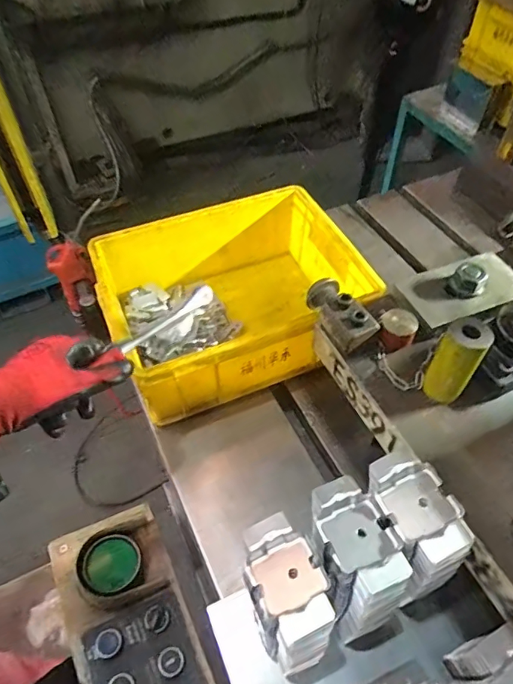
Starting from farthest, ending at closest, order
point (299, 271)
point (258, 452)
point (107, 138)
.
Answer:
1. point (107, 138)
2. point (299, 271)
3. point (258, 452)

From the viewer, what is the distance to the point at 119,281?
0.728 m

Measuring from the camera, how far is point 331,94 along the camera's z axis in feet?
8.150

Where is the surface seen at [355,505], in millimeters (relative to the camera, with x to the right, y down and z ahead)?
(83, 137, 403)

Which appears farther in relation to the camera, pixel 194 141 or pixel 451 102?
pixel 194 141

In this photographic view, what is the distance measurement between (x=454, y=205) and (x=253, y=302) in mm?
453

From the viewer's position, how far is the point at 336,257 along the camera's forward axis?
688 mm

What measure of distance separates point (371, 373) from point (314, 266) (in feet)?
0.954

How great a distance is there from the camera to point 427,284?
0.591 meters

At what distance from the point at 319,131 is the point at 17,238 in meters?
1.722

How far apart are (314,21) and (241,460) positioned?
1991 mm

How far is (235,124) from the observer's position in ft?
8.861

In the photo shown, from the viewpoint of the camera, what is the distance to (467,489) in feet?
1.493

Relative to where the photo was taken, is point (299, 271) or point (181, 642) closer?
point (181, 642)

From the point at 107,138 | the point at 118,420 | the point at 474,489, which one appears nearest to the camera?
the point at 474,489

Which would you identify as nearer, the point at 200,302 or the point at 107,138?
the point at 200,302

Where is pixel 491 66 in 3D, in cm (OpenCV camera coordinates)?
(65.6, -76.7, 133.8)

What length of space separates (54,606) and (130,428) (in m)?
0.596

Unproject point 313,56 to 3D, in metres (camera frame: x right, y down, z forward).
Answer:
(0.267, -1.334, 2.243)

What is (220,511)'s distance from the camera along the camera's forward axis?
593 millimetres

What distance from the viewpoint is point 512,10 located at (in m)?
1.182

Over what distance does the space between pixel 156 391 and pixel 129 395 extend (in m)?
1.070

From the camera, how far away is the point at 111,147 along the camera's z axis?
2486mm
